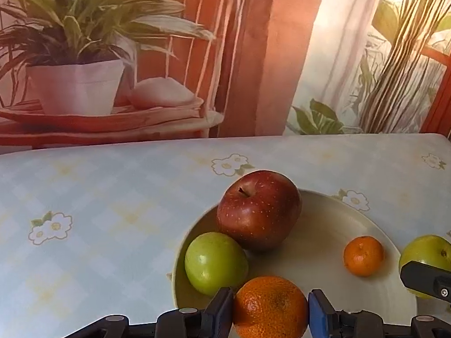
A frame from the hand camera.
<question>If someone behind the camera can't find the small mandarin at (363, 255), should I say check to the left or right of the red apple at (260, 210)?</question>
<answer>Right.</answer>
<question>If this image were mirrored top-to-bottom, would the small mandarin at (363, 255) then be to the right or left of the red apple at (260, 210)?</question>
<answer>Right.</answer>
